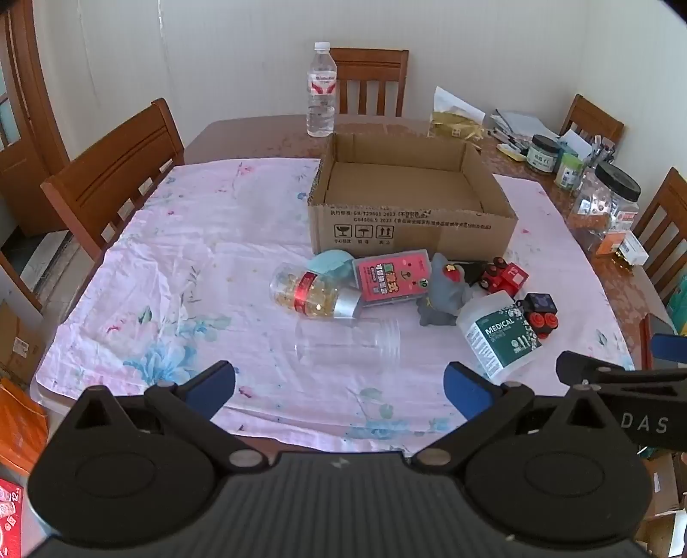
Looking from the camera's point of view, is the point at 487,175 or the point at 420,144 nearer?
the point at 487,175

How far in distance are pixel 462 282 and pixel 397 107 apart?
4.082 ft

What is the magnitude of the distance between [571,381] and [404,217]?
253 mm

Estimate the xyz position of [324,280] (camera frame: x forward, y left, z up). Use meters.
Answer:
(0.315, 0.015, 0.008)

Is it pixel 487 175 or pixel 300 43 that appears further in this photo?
pixel 300 43

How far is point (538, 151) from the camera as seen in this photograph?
565 millimetres

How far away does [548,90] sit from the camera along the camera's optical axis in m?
1.113

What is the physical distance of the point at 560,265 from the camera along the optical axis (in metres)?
0.395

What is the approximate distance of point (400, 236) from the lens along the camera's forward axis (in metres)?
0.364

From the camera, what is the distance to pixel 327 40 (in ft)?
3.486

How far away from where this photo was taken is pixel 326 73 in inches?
21.57

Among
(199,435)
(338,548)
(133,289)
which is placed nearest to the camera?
(338,548)

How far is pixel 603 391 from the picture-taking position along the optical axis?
8.1 cm

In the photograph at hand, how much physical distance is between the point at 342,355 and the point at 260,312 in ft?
0.335

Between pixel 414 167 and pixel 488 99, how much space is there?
113.0 centimetres

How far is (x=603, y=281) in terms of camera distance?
377mm

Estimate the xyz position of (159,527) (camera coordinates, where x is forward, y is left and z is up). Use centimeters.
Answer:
(3.6, 3.0, -4.0)

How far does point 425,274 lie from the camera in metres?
0.348

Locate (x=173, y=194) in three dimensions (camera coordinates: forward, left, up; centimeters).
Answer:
(50.0, 29.8, 16.9)

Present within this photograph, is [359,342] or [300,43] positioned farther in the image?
[300,43]

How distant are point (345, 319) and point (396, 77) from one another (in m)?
1.277

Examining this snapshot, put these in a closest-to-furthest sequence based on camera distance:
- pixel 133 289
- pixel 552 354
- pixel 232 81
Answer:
pixel 552 354 → pixel 133 289 → pixel 232 81

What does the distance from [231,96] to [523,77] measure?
4.601 ft
